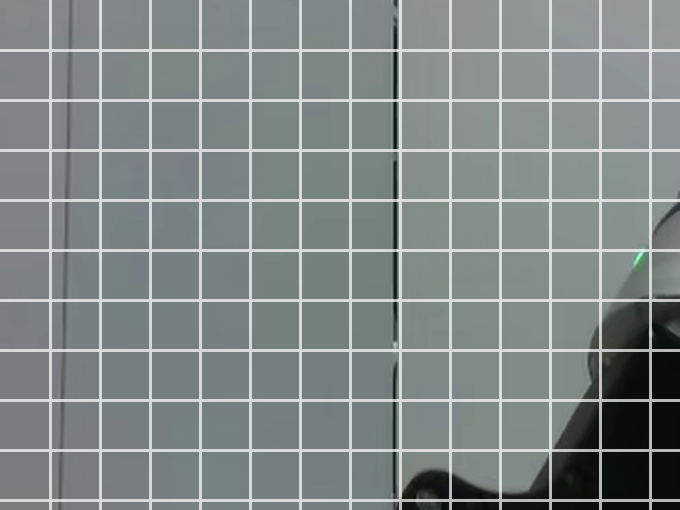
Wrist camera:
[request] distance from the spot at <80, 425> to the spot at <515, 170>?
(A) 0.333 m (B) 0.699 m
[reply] A
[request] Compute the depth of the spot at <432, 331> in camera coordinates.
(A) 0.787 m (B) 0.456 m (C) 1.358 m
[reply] A
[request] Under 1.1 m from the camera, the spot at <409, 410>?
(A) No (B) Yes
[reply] B
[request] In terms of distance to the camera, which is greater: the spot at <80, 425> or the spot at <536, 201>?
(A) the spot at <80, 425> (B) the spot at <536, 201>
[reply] B
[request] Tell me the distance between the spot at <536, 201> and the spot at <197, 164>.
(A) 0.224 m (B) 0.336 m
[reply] A
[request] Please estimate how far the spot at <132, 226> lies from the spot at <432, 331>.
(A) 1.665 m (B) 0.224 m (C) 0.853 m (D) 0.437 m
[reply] B
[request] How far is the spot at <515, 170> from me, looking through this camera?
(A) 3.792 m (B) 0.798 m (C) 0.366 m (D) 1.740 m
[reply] B
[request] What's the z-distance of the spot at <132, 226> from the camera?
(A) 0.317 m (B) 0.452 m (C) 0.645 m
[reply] C
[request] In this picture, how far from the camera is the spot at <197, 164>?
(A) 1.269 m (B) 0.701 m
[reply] B
